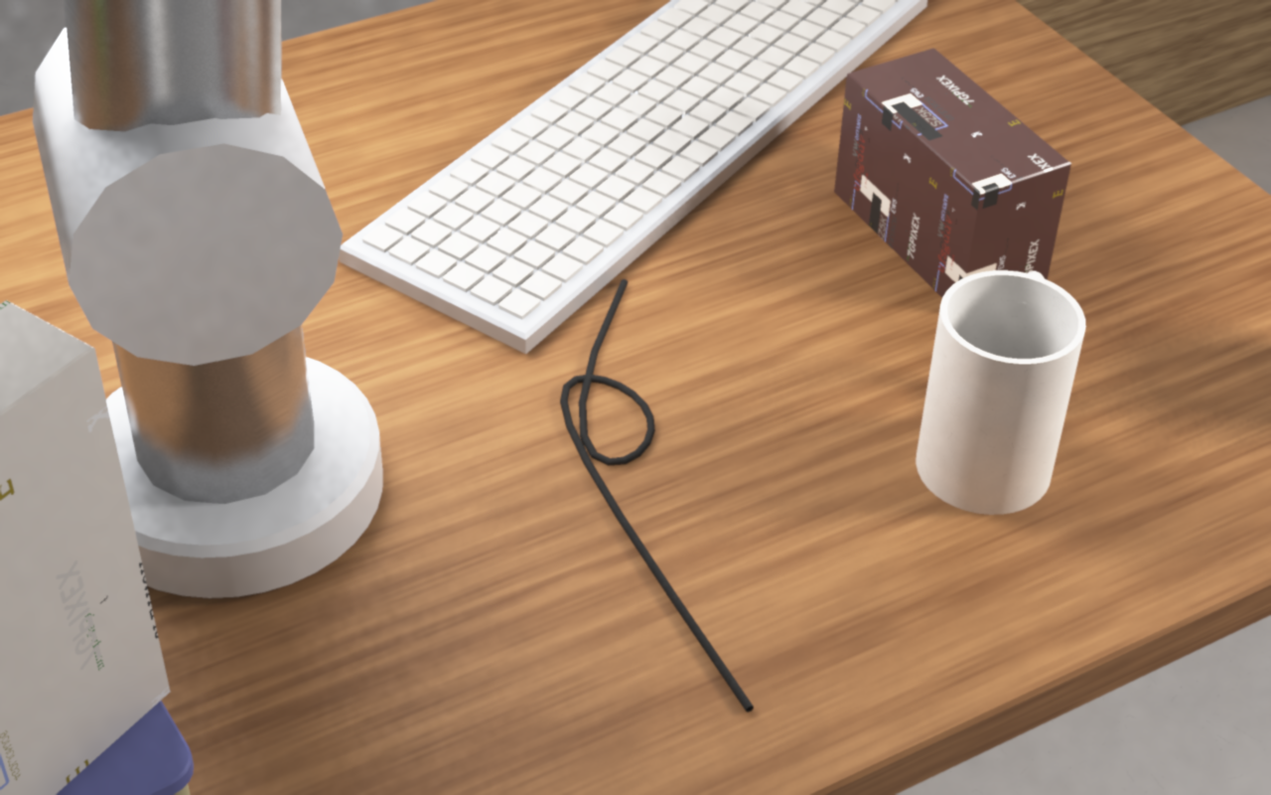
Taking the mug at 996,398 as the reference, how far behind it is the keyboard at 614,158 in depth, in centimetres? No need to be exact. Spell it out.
twenty-three centimetres

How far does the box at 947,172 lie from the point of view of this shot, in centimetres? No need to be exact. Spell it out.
one hundred three centimetres

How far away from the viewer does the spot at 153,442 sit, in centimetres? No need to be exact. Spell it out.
eighty-nine centimetres

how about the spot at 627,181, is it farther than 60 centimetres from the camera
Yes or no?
yes

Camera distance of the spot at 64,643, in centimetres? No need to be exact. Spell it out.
sixty-seven centimetres

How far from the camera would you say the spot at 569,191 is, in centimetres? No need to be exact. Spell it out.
one hundred eleven centimetres

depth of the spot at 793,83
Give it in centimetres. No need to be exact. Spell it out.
one hundred twenty centimetres

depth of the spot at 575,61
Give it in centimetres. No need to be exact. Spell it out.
one hundred twenty-four centimetres

